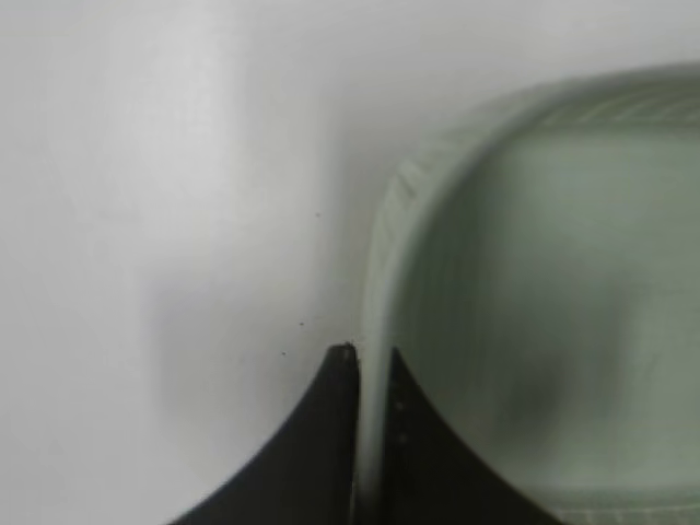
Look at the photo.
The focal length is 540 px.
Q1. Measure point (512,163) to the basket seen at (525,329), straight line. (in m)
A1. 0.052 m

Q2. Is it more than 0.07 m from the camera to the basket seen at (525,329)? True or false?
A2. true

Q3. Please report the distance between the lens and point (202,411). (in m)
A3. 0.172 m

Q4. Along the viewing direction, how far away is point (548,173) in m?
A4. 0.157 m

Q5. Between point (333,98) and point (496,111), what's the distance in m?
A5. 0.047 m

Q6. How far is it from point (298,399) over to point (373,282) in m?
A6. 0.046 m

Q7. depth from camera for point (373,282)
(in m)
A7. 0.166 m

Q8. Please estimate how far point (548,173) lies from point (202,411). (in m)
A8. 0.129 m

